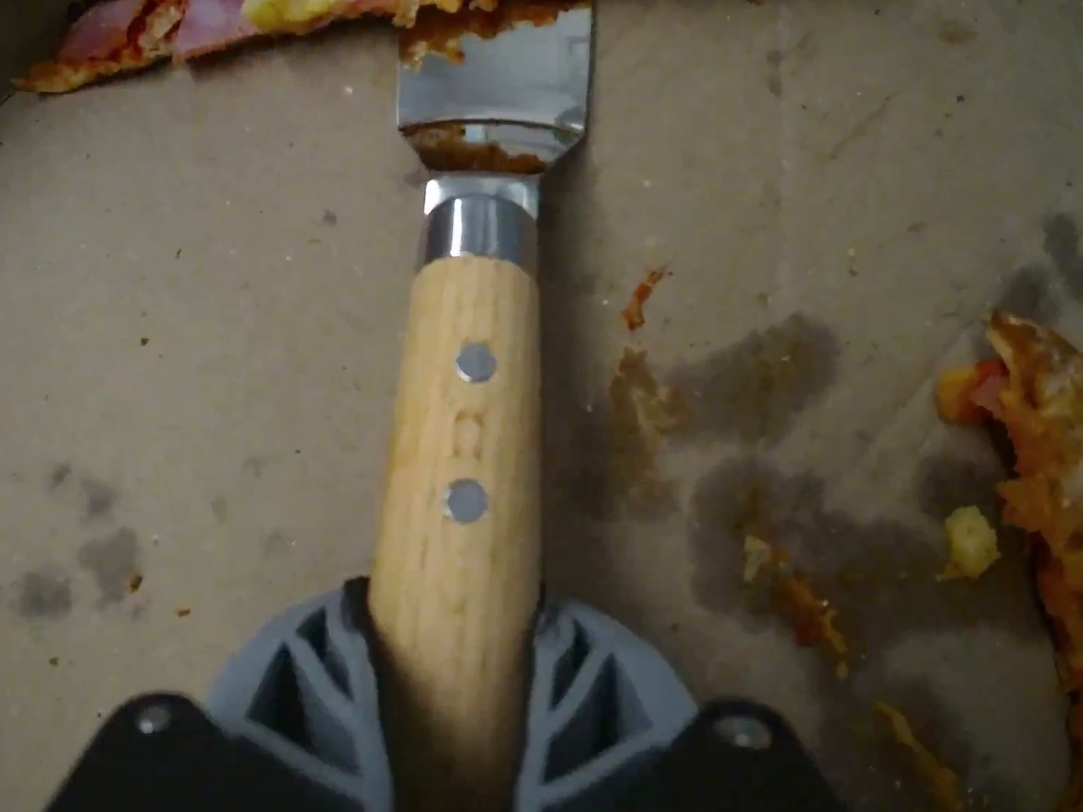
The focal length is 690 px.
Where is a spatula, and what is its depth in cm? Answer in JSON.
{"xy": [488, 86], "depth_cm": 15.5}
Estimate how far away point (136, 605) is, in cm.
14.0
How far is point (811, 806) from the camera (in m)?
0.063
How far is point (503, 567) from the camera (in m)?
0.101
